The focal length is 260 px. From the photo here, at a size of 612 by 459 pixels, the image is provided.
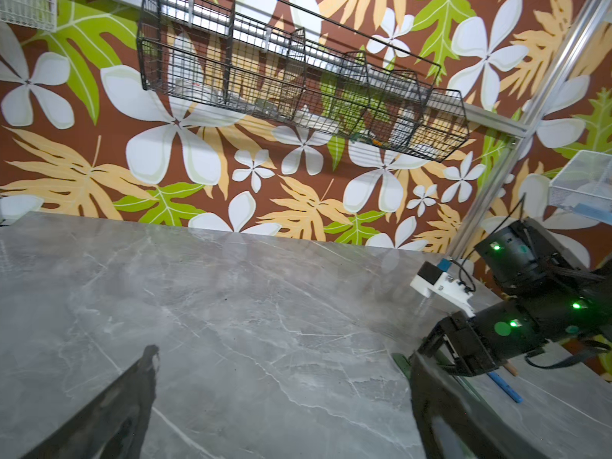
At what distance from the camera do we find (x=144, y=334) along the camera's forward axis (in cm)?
32.9

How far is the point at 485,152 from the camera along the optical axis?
774 mm

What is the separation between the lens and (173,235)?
0.535 meters

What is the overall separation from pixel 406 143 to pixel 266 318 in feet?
1.600

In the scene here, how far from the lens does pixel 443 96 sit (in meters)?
0.613

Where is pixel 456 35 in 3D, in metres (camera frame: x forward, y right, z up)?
(0.587, 0.321, 0.392)

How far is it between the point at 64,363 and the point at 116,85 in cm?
41.9

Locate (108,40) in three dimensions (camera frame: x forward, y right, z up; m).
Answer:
(0.395, -0.330, 0.294)

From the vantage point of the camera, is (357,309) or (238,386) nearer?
(238,386)

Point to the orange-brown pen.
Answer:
[511, 368]

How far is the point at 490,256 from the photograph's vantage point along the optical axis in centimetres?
35.5

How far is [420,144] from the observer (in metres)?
0.641

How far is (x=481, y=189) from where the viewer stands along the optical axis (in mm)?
836

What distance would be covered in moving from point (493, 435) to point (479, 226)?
0.941 meters

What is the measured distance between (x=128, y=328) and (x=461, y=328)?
43.4 centimetres

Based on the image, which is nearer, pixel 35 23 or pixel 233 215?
pixel 35 23

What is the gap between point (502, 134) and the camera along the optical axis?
0.766m

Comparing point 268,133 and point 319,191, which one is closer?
point 268,133
